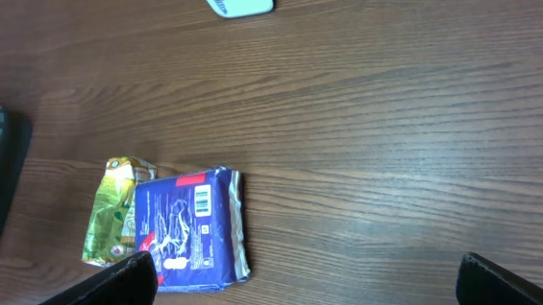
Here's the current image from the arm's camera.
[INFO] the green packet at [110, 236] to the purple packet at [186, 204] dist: 13.2 cm
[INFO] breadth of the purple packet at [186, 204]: 12.2 cm
